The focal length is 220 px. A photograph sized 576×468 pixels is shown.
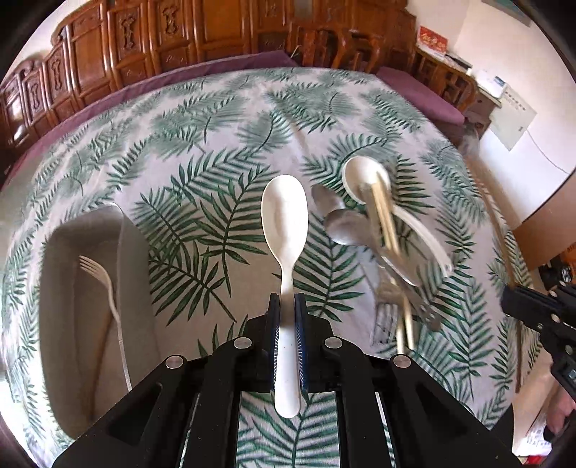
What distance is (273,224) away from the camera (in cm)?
15.6

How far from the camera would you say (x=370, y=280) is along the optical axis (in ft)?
0.639

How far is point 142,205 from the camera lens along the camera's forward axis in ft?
0.699

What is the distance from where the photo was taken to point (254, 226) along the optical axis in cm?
21.1

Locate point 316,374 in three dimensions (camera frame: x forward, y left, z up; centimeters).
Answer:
(6.8, -1.0, -4.5)

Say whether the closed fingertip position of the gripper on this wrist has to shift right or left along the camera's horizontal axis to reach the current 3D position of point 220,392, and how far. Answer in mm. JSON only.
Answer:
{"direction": "left", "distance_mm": 20}

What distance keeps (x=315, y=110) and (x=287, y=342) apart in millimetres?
353

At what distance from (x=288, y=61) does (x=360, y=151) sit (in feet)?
2.575

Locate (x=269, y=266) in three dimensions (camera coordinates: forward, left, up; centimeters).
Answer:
(19.4, 1.6, -1.9)

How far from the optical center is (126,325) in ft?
0.376

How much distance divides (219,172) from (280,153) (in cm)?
8.0

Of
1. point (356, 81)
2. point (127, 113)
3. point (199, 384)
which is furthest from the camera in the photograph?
point (356, 81)

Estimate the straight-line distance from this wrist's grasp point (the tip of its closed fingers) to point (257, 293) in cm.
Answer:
5.8

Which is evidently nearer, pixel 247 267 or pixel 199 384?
pixel 199 384

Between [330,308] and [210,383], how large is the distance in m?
0.138

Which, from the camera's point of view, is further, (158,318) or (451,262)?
(451,262)

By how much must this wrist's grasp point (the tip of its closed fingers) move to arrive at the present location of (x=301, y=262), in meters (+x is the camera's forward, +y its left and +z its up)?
(0.068, -0.012, 0.019)

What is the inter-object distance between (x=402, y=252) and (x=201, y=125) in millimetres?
325

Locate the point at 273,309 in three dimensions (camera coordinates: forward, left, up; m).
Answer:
(0.105, 0.007, -0.032)

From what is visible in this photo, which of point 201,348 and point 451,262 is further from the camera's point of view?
point 451,262

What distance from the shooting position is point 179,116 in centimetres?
29.8

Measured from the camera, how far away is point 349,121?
0.316 meters

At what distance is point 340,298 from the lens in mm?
185

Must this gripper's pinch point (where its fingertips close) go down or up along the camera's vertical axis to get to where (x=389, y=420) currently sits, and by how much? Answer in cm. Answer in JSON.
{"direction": "down", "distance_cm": 2.2}

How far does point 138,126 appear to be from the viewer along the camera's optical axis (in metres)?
0.288

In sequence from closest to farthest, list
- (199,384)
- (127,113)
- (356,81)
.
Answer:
(199,384)
(127,113)
(356,81)

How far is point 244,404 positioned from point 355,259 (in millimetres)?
162
